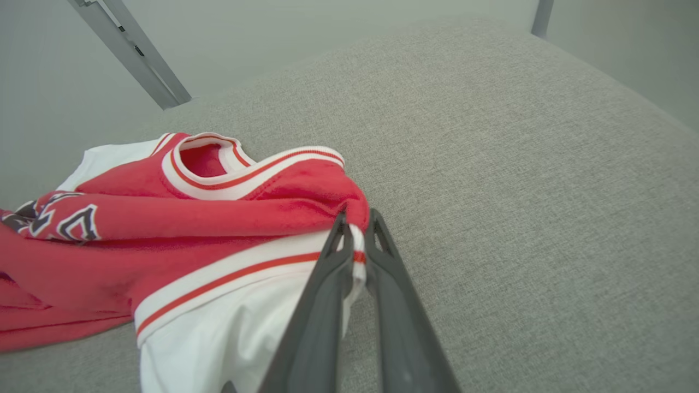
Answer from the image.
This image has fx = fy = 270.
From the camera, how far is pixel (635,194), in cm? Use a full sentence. The range from the camera to pixel (635,194) is 16.8 cm.
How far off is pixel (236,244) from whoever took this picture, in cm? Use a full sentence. Relative to the camera, pixel (236,244) sits at a depth of 13.4 cm.
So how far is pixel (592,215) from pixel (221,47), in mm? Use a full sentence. Between pixel (592,215) and pixel (221,47), the distance is 682 mm.
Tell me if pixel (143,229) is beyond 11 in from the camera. No
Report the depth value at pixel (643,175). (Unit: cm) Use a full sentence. Looking through the camera, pixel (643,175) is about 17.4 cm away.
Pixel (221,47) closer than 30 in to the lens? Yes
